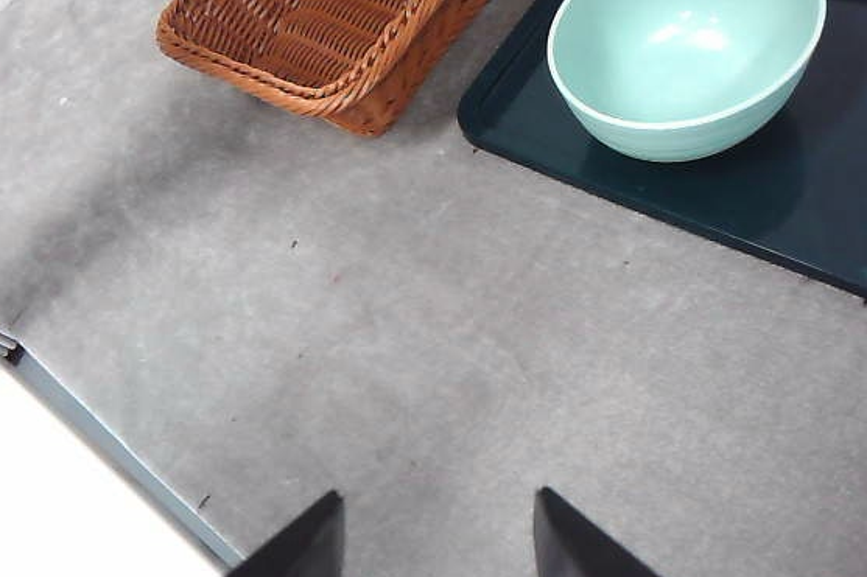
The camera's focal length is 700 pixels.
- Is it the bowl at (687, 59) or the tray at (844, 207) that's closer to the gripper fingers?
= tray
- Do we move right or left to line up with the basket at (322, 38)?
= left
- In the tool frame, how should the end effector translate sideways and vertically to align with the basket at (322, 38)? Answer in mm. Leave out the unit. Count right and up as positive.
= -77, 94
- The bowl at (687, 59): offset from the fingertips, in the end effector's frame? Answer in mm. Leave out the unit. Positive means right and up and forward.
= 133, 78, 298
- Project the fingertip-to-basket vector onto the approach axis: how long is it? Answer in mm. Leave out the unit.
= 423
